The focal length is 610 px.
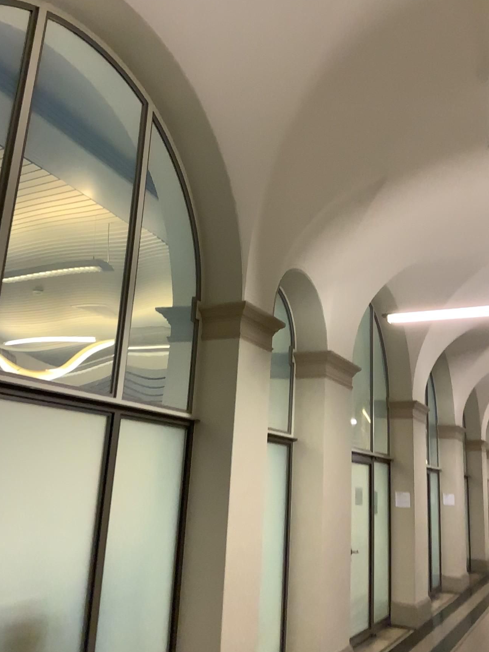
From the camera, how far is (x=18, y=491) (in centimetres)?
301

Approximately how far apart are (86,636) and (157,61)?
342cm

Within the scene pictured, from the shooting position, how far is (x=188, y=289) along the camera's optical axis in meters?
4.78

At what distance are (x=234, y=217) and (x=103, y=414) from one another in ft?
5.81

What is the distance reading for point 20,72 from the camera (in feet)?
10.6

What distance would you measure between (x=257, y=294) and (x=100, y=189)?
149 centimetres

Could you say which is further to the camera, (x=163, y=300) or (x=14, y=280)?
(x=163, y=300)

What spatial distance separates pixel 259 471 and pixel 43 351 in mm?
2033

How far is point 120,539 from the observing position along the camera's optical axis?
365cm

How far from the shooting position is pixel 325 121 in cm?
438

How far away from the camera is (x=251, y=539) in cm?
440

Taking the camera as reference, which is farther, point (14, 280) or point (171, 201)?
point (171, 201)

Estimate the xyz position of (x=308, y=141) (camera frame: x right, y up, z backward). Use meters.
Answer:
(0.47, 1.37, -4.45)

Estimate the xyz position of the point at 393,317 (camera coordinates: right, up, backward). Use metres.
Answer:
(1.10, 0.06, -4.44)

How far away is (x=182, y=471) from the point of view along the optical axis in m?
4.31

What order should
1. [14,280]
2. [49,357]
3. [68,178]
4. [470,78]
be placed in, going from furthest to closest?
[470,78]
[68,178]
[49,357]
[14,280]

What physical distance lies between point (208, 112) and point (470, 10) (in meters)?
1.78

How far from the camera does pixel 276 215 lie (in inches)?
185

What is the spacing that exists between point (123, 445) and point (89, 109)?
253 centimetres

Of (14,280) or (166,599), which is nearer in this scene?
(14,280)

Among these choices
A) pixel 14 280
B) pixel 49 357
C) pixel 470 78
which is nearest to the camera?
pixel 14 280

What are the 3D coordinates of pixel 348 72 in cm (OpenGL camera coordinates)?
(71, 172, -408)

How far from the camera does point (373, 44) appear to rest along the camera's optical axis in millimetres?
3920
